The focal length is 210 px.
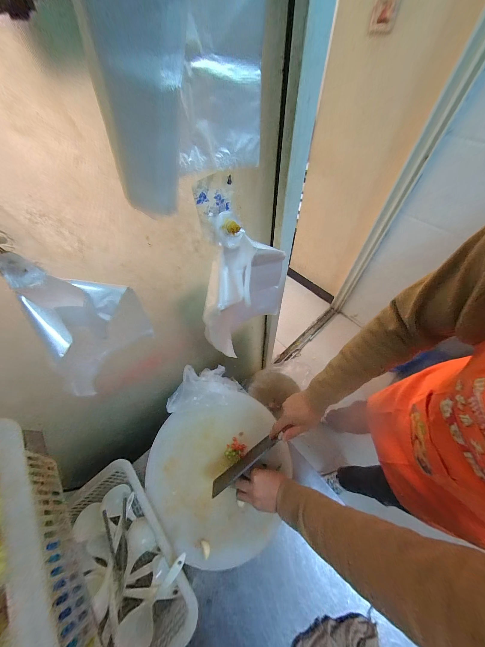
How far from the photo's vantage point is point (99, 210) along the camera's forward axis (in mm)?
231

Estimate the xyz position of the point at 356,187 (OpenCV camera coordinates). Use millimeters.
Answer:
(619, -737, 1119)

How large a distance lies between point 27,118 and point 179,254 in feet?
0.639

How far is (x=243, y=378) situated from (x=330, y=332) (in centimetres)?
91.3

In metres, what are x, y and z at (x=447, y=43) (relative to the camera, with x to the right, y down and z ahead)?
(0.662, -0.906, 0.667)

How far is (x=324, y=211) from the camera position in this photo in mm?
1276

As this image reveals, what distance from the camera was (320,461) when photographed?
1.254 metres

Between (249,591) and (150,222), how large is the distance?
766 mm

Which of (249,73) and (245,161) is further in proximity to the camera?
(245,161)

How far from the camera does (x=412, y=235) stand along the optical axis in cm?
108.6

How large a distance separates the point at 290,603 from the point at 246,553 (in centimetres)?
14.0

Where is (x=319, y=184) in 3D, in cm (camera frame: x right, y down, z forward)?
(41.5, -74.6, 111.0)

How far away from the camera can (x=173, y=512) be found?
494 mm

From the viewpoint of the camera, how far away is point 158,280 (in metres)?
0.343

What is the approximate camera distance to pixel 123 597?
0.450m

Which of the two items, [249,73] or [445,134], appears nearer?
[249,73]

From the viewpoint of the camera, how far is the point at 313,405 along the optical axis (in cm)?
47.7

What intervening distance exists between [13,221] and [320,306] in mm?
1811

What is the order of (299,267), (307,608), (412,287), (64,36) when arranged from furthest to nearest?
1. (299,267)
2. (307,608)
3. (412,287)
4. (64,36)

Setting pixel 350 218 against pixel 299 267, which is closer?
pixel 350 218

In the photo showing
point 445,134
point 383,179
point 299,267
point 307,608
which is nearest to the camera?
point 307,608

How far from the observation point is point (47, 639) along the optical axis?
0.426 feet

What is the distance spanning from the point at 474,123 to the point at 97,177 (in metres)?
1.209
